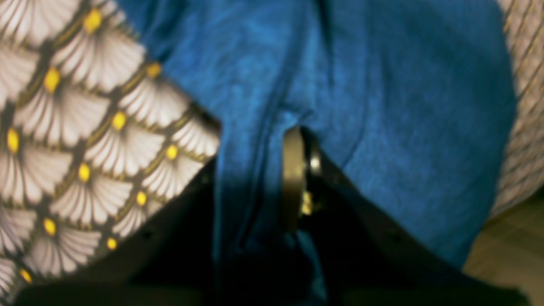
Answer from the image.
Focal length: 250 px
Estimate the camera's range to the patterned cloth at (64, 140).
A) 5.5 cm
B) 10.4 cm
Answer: B)
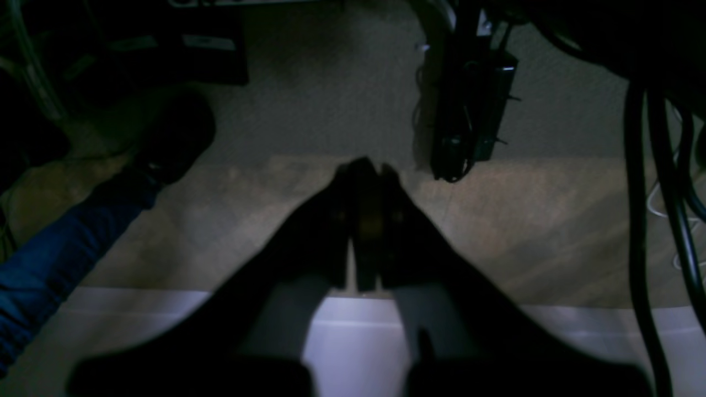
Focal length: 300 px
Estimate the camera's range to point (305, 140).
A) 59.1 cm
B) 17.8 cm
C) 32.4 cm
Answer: A)
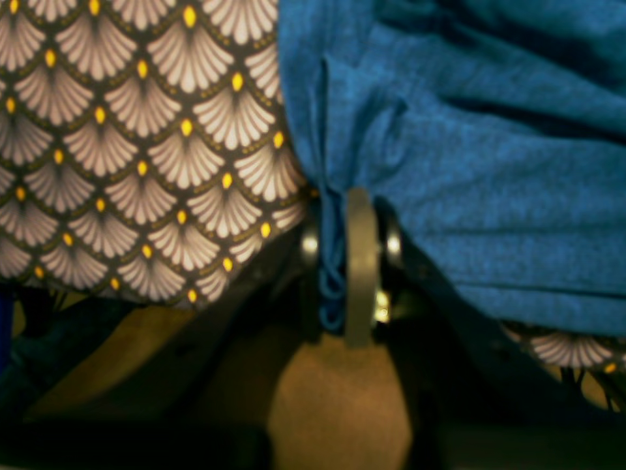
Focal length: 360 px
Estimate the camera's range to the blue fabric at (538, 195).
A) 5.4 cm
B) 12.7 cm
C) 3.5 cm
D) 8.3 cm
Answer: B)
